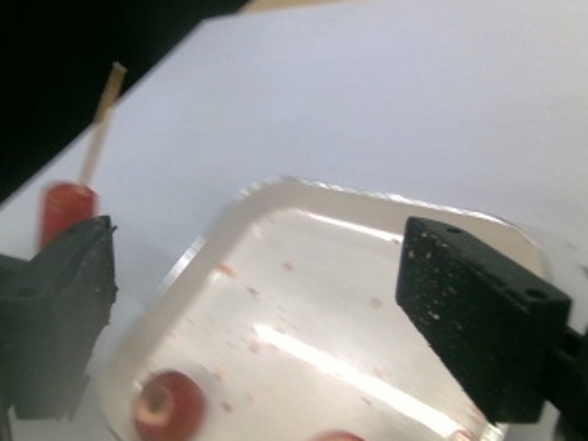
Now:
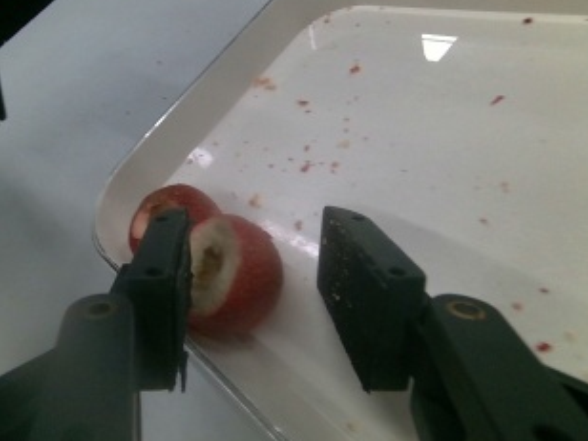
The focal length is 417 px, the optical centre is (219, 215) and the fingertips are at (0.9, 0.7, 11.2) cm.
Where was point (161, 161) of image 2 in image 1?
[152, 338]
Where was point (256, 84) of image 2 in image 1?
[221, 270]
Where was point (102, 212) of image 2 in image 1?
[105, 389]
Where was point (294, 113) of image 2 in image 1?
[245, 298]
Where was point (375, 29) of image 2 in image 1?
[301, 230]
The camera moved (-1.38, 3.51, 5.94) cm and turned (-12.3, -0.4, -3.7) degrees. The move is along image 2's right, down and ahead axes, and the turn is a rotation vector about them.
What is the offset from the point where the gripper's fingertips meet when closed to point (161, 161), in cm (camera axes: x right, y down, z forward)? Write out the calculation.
Same point in image 1: (152, 338)
Lens distortion: small
With the camera's turn undone = (152, 338) rotated by (12.3, 0.4, 3.7) degrees = (153, 241)
Shift in y = 241 - 161 = 80 px
Pixels from centre = 241 - 215 = 26 px
Depth = (focal length × move down - pixels from centre × move ahead) / shift = (417 × 3.51 - 26 × 5.94) / 80 = (1463.67 - 154.44) / 80 = 1309.23 / 80 = 16.4 cm
Right of the camera = (x - centre x) × depth / focal length = (161 - 219) × 16.4 / 417 = -2.3 cm
Down from the camera = (y - centre y) × depth / focal length = (161 - 215) × 16.4 / 417 = -2.1 cm
Offset = (right, down, depth) - fingertips = (-2.3, -2.1, 16.4) - (0.9, 0.7, 11.2) = (-3.2, -2.8, 5.2) cm
Would the fingertips close on that exact spot? no
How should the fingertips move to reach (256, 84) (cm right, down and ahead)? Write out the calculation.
Same point in image 1: (221, 270)
Lens distortion: small
With the camera's turn undone = (221, 270) rotated by (12.3, 0.4, 3.7) degrees = (223, 180)
Shift in y = 180 - 84 = 96 px
Pixels from centre = 180 - 215 = -35 px
Depth = (focal length × move down - pixels from centre × move ahead) / shift = (417 × 3.51 - (-35) × 5.94) / 96 = (1463.67 - (-207.9)) / 96 = 1671.57 / 96 = 17.4 cm
Right of the camera = (x - centre x) × depth / focal length = (256 - 219) × 17.4 / 417 = 1.5 cm
Down from the camera = (y - centre y) × depth / focal length = (84 - 215) × 17.4 / 417 = -5.5 cm
Offset = (right, down, depth) - fingertips = (1.5, -5.5, 17.4) - (0.9, 0.7, 11.2) = (0.6, -6.2, 6.2) cm
Would the fingertips close on that exact spot? no
